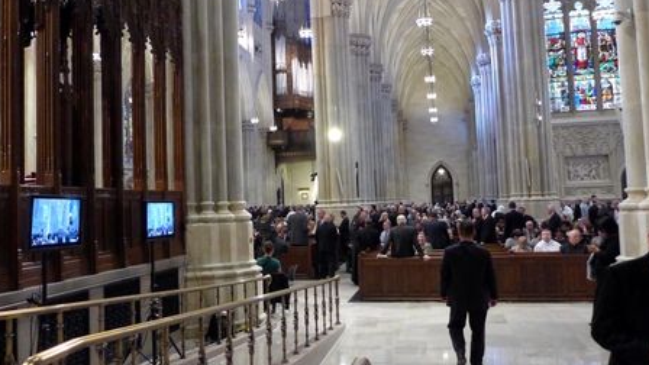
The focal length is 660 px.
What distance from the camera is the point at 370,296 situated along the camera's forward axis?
1349 centimetres

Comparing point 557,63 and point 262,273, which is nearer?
point 262,273

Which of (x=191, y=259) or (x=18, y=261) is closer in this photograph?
(x=18, y=261)

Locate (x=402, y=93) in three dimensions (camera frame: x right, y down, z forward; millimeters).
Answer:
(6572, -7617, 57290)

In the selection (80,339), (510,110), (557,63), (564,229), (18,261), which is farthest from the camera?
(557,63)

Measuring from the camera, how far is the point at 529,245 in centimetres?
1426

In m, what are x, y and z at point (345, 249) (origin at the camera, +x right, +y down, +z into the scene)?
(0.58, 1.92, 19.01)

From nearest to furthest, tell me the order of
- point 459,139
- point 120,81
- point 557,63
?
1. point 120,81
2. point 557,63
3. point 459,139

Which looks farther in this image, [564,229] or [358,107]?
[358,107]

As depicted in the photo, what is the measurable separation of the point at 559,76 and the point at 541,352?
94.5 ft

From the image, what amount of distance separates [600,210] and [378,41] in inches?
911

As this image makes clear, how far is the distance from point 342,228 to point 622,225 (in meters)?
9.95

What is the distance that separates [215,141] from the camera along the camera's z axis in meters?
9.77

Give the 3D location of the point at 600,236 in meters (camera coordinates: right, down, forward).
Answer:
(3.93, 0.77, 9.84)

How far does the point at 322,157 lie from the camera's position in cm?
2340

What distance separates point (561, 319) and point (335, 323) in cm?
376

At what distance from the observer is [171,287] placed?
30.4 ft

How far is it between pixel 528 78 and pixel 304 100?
16.0 metres

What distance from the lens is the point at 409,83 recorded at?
58.5 metres

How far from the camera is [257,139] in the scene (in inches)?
1412

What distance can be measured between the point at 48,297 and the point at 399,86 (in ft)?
168

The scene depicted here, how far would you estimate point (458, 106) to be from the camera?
182ft

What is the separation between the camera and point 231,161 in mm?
9963
